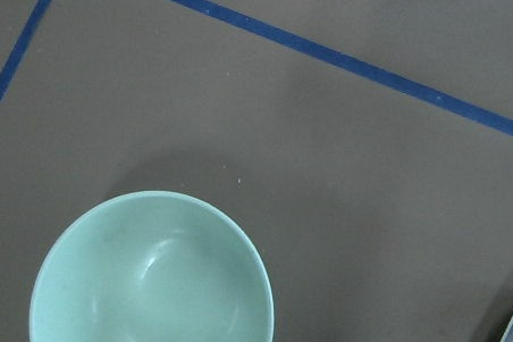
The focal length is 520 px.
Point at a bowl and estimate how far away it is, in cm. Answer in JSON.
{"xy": [153, 282], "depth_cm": 33.9}
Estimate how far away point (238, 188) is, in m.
0.348
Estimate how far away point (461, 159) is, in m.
0.344
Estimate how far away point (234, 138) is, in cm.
35.3
